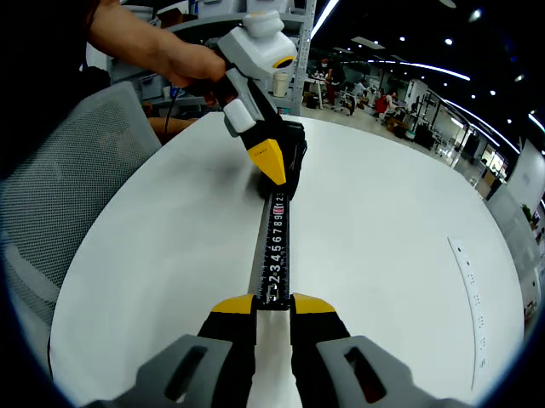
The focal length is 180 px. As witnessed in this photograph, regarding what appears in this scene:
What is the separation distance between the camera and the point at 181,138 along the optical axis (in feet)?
1.141

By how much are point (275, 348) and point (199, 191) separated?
20.6cm

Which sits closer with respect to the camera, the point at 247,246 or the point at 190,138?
the point at 247,246

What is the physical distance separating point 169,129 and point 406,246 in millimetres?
950

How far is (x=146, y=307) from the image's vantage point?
0.370 ft

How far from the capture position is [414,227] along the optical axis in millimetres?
224

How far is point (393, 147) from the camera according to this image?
0.477 metres

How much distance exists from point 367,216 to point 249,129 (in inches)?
7.37

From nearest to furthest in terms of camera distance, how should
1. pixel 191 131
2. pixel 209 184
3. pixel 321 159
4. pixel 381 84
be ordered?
pixel 209 184, pixel 321 159, pixel 191 131, pixel 381 84

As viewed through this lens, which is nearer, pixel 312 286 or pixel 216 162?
pixel 312 286

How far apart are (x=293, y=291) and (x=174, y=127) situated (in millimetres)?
900

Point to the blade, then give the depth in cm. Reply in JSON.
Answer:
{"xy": [275, 247], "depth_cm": 15.0}

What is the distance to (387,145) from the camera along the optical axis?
0.473m

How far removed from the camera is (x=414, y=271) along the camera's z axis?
0.168 metres

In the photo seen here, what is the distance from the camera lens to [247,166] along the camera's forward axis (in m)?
0.280

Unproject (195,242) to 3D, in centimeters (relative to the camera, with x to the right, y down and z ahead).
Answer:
(-8.5, 3.3, 17.1)

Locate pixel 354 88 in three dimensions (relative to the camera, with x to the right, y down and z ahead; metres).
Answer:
(2.106, -3.349, 3.749)

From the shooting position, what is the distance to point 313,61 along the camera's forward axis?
3337 millimetres
